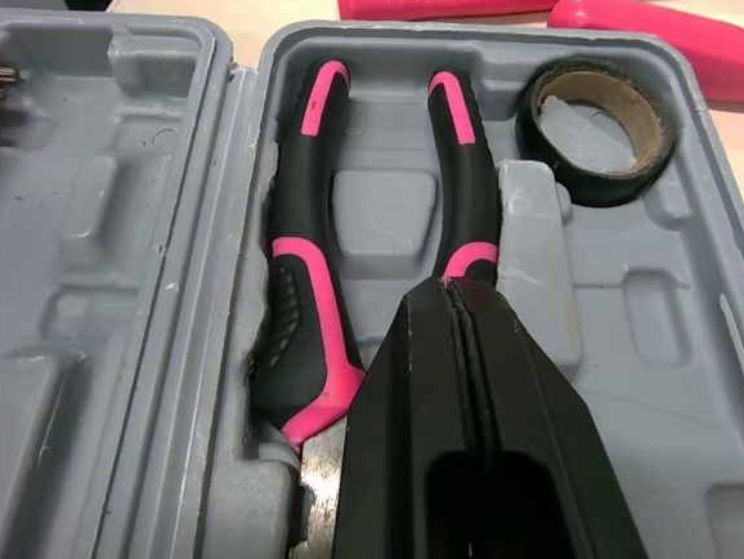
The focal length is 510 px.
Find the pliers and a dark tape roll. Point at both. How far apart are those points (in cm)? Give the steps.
Pliers: at (306, 366), depth ~ 9.3 cm
Dark tape roll: at (585, 81), depth ~ 13.8 cm
Gap in the image plane ~ 9.6 cm
Depth gap = 13.8 - 9.3 = 4.5 cm
Distance = sqrt(gap in the image plane**2 + depth gap**2) = sqrt(9.6**2 + 4.5**2) = 10.6 cm
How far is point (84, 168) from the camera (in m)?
0.12
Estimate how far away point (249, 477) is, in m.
0.09
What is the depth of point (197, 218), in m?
0.11
